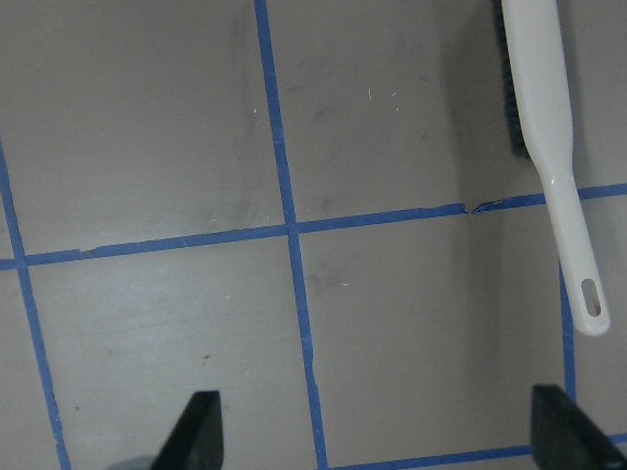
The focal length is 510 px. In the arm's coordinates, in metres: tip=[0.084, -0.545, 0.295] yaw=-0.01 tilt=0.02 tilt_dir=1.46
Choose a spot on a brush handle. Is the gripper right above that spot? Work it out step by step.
Brush handle: at (589, 310)
Spot straight below the gripper: (350, 255)
Offset right in the image ≈ 0.177 m
Offset up in the image ≈ -0.035 m
Image right, in the arm's axes = (cos(yaw), sin(yaw)) = (cos(-0.01), sin(-0.01)) = (1.000, -0.010)
Image up, in the arm's axes = (-sin(yaw), cos(yaw)) = (0.010, 1.000)
Move = offset right × image right + offset up × image up = 0.177 × (1.000, -0.010) + (-0.035) × (0.010, 1.000) = (0.177, -0.037) m
Target = tip + move = (0.084, -0.545) + (0.177, -0.037) = (0.261, -0.582) m
Distance to move = √(0.177² + (-0.037)²) = 0.181 m
Lined up (within 0.02 m)? 0.181 ≥ 0.02, so no
